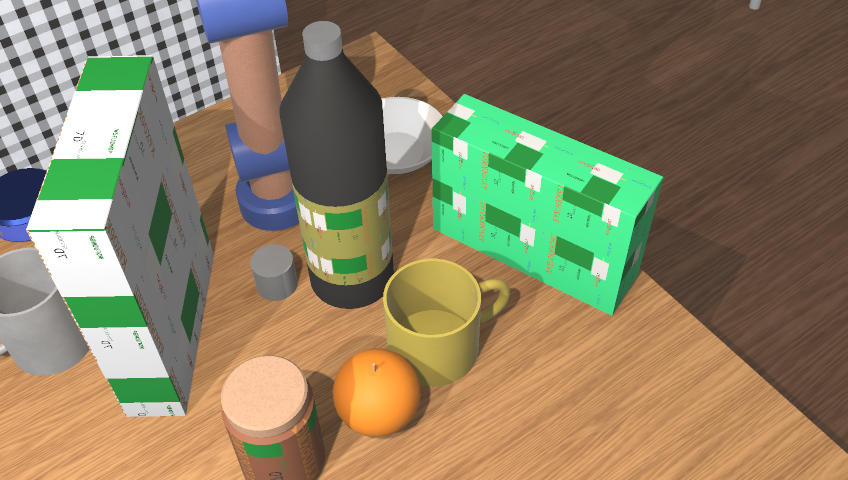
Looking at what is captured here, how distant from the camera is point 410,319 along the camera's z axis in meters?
0.92

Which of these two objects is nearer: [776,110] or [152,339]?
[152,339]

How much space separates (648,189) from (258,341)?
0.40 meters

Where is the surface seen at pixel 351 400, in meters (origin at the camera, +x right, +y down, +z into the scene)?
(-0.063, 0.139, 0.799)

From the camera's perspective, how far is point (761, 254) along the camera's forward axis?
2058 millimetres

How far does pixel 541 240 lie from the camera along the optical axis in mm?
908

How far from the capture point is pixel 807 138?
7.517 ft

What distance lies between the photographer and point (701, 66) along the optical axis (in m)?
2.47

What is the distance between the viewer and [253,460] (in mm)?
753

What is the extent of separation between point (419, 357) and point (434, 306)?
9.4 cm

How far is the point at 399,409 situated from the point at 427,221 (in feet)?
0.88

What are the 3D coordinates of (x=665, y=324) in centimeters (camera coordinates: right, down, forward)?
(24.0, 8.4, 91.8)

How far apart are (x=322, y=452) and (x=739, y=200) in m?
1.61

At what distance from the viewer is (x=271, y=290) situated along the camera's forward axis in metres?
0.93

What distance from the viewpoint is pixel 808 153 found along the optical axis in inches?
88.88

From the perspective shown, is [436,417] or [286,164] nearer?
[436,417]

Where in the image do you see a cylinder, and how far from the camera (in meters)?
(274,272), 0.918 meters

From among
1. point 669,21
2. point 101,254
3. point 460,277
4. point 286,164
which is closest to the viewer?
point 101,254
